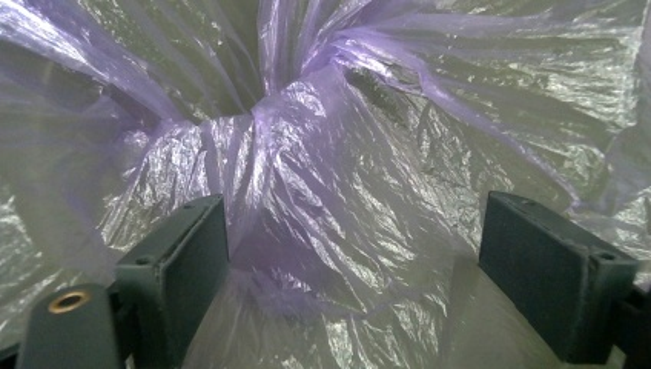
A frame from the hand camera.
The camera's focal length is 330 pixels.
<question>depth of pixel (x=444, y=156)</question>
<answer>12.6cm</answer>
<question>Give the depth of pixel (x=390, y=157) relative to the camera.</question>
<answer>12.4cm</answer>
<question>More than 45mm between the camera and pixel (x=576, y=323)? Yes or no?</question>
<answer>yes</answer>
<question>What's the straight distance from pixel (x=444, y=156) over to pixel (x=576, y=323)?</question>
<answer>7.3cm</answer>
